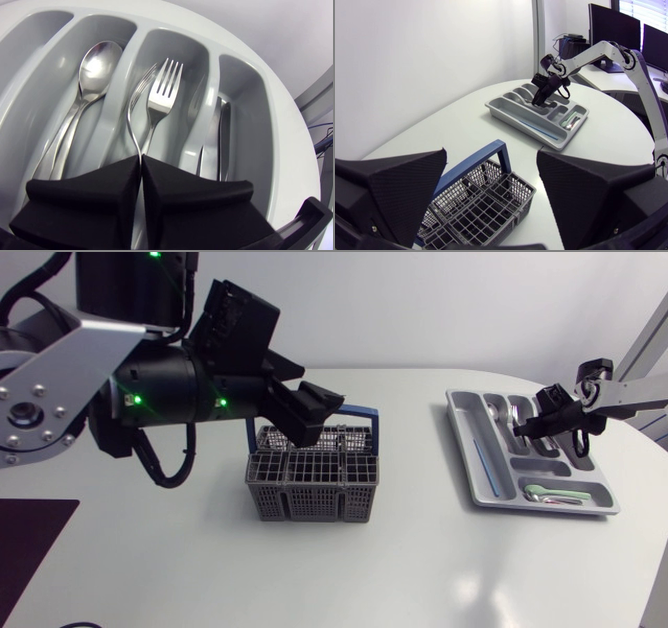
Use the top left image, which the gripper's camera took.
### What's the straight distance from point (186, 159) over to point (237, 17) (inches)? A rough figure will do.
They're about 16 in apart.

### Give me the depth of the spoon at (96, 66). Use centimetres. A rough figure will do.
It's about 13 cm away.

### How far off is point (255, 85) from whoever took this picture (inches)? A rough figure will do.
The depth is 6 in.

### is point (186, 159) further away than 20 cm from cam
No

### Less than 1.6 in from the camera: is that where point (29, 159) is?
No

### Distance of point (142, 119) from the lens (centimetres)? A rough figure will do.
It's about 14 cm away.

